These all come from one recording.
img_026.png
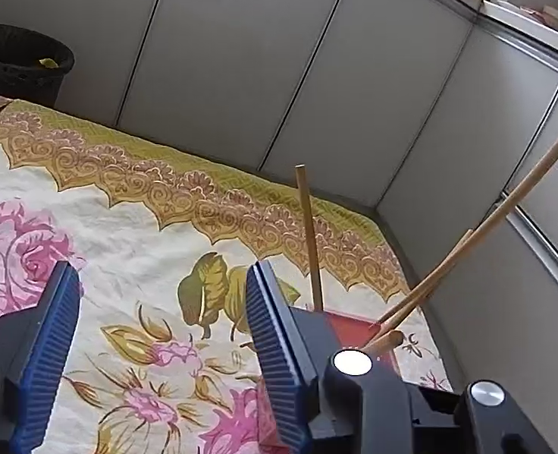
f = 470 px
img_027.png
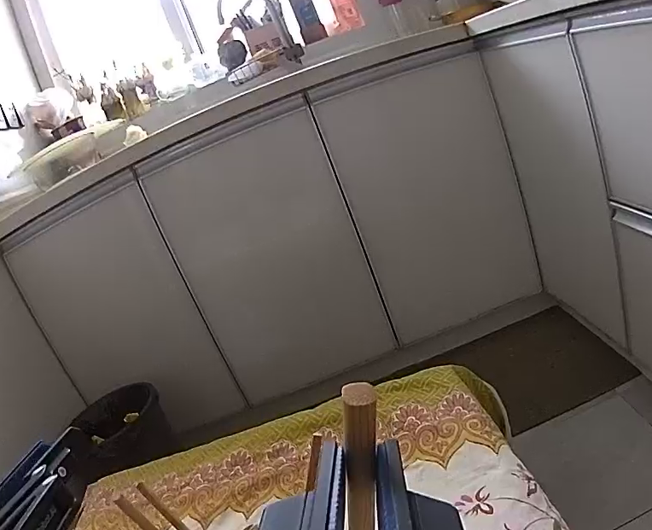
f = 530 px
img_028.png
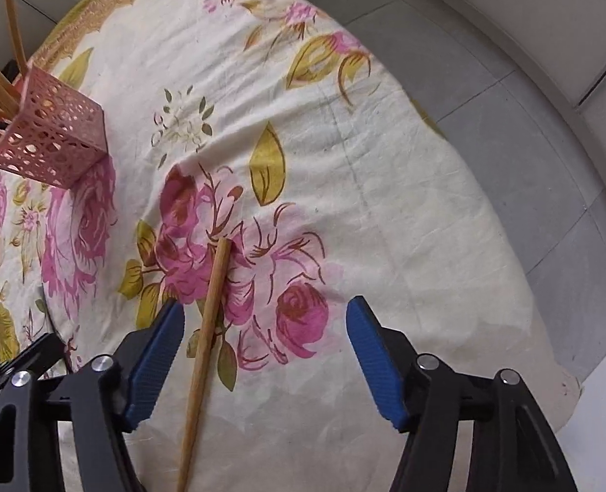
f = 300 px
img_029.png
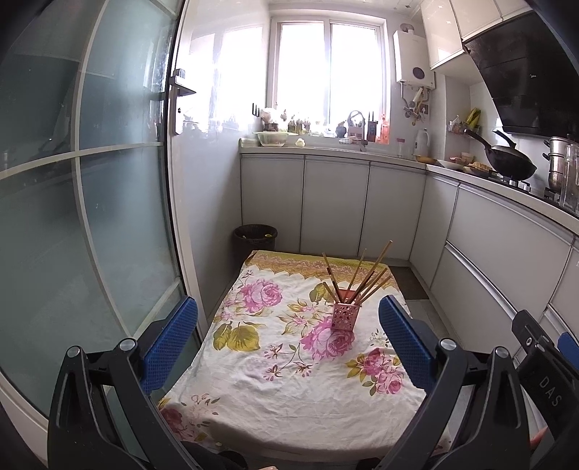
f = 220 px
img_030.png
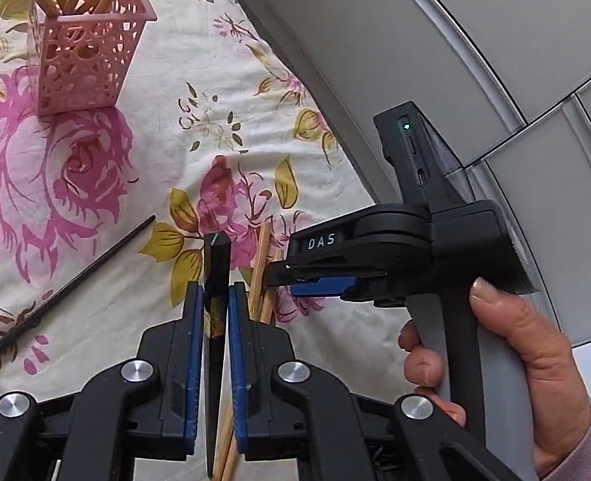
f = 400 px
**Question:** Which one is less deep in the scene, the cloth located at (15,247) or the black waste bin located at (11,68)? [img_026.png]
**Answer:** The cloth.

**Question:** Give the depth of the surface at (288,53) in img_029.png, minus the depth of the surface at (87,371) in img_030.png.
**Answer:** 53.4 in.

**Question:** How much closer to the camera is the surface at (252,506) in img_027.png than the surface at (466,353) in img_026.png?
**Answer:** 15.2 in.

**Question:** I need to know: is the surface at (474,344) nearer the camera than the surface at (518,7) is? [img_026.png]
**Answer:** Yes.

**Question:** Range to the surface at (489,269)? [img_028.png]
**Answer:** 5.5 in.

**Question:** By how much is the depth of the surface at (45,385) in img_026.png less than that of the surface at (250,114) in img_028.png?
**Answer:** 4.2 in.

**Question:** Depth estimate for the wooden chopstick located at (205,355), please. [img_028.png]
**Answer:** 6.8 in.

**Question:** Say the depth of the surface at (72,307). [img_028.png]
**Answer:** 8.4 in.

